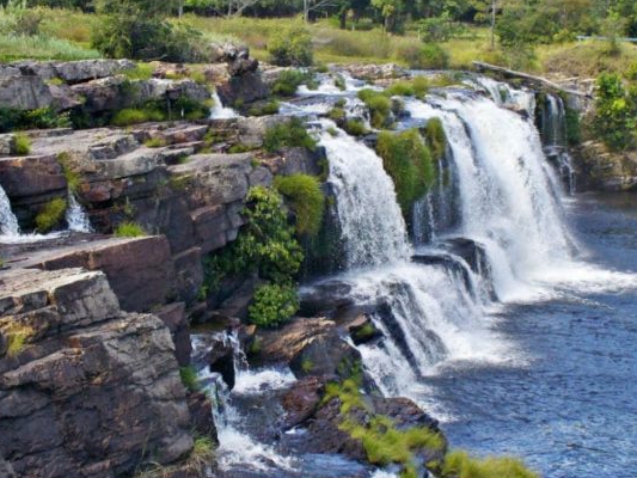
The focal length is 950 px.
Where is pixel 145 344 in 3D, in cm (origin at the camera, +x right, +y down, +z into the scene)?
(-244, 149, 1349)

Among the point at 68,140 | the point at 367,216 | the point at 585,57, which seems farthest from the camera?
the point at 585,57

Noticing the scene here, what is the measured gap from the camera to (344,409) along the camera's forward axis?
17367mm

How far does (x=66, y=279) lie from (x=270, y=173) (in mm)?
10663

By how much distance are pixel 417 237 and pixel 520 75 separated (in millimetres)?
20919

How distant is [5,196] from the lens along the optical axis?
696 inches

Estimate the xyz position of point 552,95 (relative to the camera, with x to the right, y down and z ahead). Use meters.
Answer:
(11.08, -6.82, 44.53)

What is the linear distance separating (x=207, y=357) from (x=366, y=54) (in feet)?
117

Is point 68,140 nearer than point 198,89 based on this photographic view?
Yes

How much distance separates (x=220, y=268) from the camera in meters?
21.2

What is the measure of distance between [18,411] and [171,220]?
26.8ft

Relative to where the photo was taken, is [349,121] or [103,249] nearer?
[103,249]

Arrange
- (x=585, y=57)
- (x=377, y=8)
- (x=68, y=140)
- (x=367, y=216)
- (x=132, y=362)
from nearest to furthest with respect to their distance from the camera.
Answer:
(x=132, y=362), (x=68, y=140), (x=367, y=216), (x=585, y=57), (x=377, y=8)

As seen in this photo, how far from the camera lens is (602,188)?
44.5 meters

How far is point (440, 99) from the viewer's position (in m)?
36.2

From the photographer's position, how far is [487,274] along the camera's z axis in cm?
2864

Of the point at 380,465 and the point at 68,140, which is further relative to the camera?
the point at 68,140

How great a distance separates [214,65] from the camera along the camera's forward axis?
31566 millimetres

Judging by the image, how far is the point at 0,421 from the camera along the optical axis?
467 inches

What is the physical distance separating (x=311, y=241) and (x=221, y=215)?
4124 millimetres

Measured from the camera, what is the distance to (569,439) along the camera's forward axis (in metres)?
19.2

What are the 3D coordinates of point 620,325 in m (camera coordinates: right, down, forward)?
(8.38, 2.40, 25.93)

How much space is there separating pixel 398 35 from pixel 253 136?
117 feet
